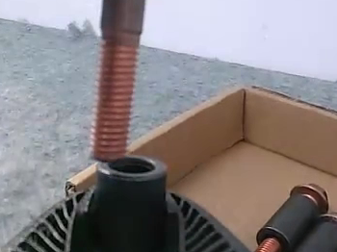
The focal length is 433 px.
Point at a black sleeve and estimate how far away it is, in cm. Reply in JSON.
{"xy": [127, 236], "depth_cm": 11.3}
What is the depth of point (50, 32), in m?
0.542
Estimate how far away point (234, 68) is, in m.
0.445
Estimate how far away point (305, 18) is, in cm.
41.3
